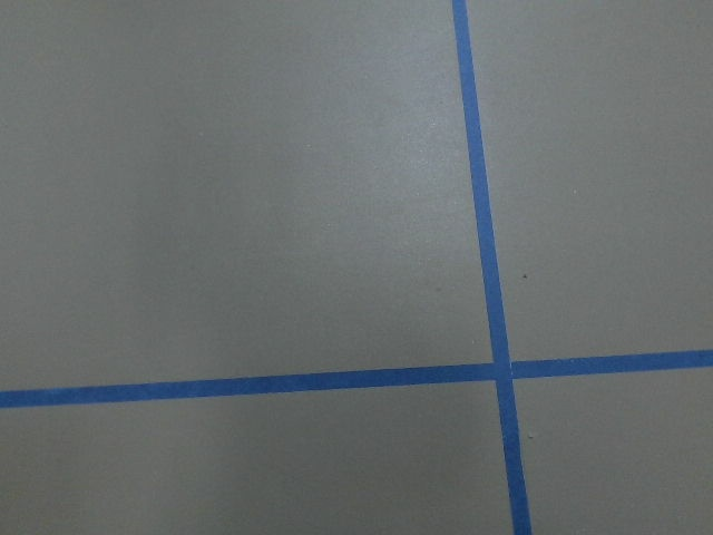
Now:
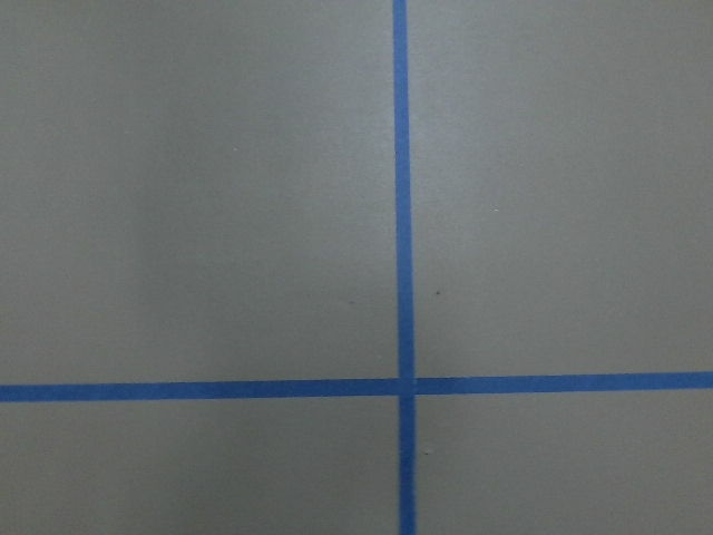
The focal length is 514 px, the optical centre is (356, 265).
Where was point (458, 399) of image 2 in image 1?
[556, 381]
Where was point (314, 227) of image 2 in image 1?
[394, 218]
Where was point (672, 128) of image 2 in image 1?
out of view
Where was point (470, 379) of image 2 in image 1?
[567, 360]
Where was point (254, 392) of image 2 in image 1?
[349, 385]
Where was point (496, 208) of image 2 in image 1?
[574, 189]
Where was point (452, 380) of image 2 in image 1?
[549, 362]
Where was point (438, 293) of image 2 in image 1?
[525, 276]
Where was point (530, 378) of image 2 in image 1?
[627, 356]
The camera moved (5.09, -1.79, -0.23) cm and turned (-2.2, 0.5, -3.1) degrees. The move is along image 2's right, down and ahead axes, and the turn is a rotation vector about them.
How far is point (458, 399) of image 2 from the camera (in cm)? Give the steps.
Match in image 1: (556, 381)
Lens distortion: small
With the camera's turn undone = (556, 381) rotated by (2.2, -0.5, 3.1) degrees = (543, 370)
Disparity in x = 543 - 458 = 85 px
Pixels from centre = 543 - 356 = 187 px
Depth = (focal length × move right - pixels from centre × move ahead) / disparity = (514 × 5.09 - 187 × (-0.23)) / 85 = (2616.26 - (-43.01)) / 85 = 2659.27 / 85 = 31.3 cm
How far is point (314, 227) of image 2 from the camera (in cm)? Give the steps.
Match in image 1: (394, 218)
Lens distortion: small
With the camera's turn undone = (394, 218) rotated by (2.2, -0.5, 3.1) degrees = (393, 200)
Disparity in x = 393 - 314 = 79 px
Pixels from centre = 393 - 356 = 37 px
Depth = (focal length × move right - pixels from centre × move ahead) / disparity = (514 × 5.09 - 37 × (-0.23)) / 79 = (2616.26 - (-8.51)) / 79 = 2624.77 / 79 = 33.2 cm
